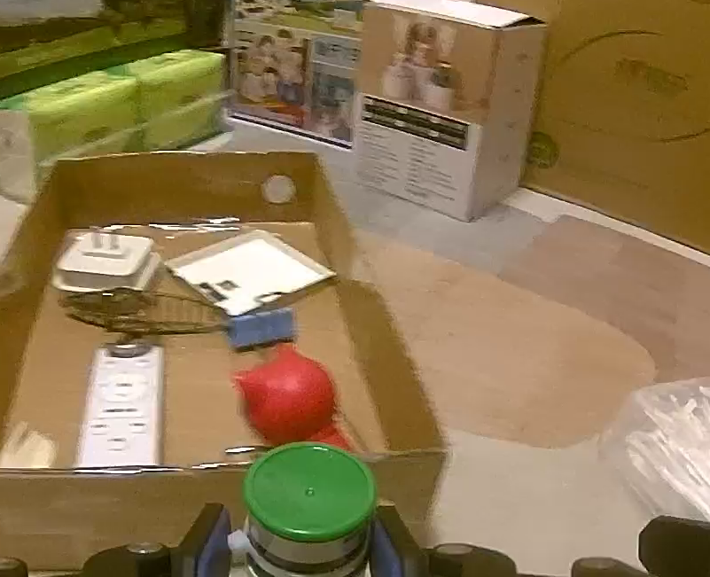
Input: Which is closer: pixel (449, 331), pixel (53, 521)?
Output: Pixel (53, 521).
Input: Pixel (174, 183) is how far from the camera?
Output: 20.0 inches.
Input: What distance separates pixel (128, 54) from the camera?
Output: 25.3 inches.
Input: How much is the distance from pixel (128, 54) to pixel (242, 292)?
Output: 14.0 inches.
